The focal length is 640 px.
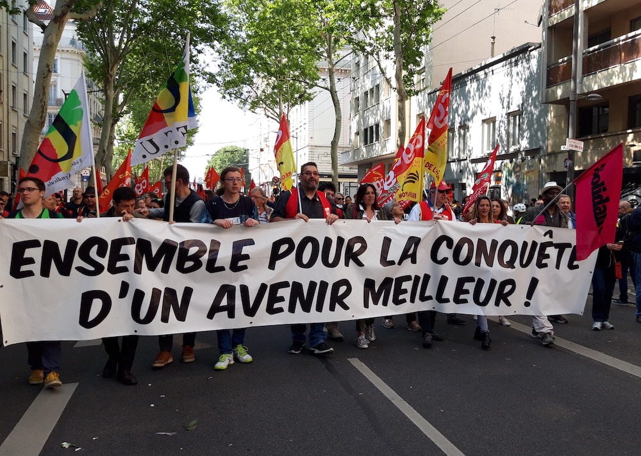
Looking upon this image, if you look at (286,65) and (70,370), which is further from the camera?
(286,65)

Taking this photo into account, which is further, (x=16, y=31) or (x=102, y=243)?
(x=16, y=31)

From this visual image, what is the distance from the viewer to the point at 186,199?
6.33 meters

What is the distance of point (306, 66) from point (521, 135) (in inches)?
558

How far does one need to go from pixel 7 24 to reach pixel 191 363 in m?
36.0

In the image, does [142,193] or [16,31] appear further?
[16,31]

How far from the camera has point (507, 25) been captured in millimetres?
35000

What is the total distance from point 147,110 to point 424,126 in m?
49.4

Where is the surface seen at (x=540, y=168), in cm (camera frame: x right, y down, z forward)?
(852, -229, 2459)

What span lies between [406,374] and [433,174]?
2812mm

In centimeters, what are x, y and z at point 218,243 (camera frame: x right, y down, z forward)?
(-96, 15, 596)

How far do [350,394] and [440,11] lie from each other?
22.2 meters

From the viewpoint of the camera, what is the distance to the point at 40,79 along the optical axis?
14.7m

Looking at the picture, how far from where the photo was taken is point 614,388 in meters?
5.39

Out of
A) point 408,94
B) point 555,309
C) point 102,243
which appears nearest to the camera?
point 102,243

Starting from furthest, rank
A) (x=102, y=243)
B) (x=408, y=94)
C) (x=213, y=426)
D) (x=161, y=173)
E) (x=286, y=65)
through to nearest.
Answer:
(x=161, y=173)
(x=286, y=65)
(x=408, y=94)
(x=102, y=243)
(x=213, y=426)

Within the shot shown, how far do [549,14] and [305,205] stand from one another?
2059cm

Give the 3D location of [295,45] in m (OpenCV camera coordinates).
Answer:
(-1.25, -9.07, 31.52)

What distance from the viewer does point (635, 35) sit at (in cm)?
1923

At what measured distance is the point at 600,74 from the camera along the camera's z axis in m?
20.8

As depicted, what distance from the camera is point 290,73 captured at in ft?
128

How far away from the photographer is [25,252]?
17.5ft

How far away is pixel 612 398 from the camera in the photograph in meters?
5.10
